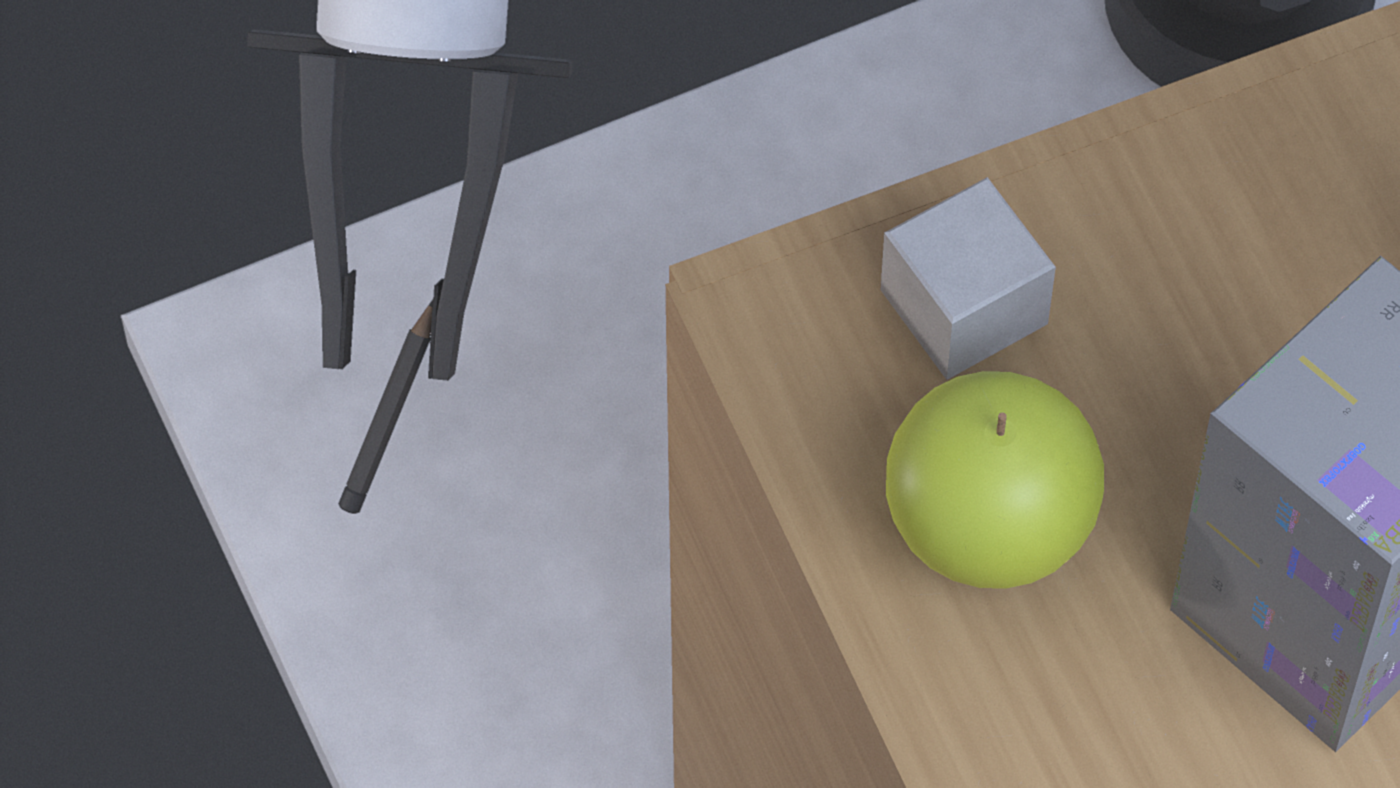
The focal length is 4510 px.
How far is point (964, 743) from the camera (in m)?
1.35
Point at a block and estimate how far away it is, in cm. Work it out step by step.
Position in the image: (967, 278)
Edge pixels: (929, 208), (1005, 346)
Span in the image = √((1005 - 929)² + (346 - 208)²) = 158 px
Real span ≈ 5.1 cm
Distance = focal length × real span / span in the image = 4510 × 5.1 / 158 = 145.6 cm
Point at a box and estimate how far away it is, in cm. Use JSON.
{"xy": [1307, 517], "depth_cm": 125.7}
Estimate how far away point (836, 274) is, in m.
1.43
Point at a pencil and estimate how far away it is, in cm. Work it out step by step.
Position in the image: (387, 414)
Edge pixels: (347, 511), (432, 303)
Span in the image = √((432 - 347)² + (511 - 303)²) = 225 px
Real span ≈ 8.7 cm
Distance = focal length × real span / span in the image = 4510 × 8.7 / 225 = 174.4 cm
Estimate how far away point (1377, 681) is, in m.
1.33
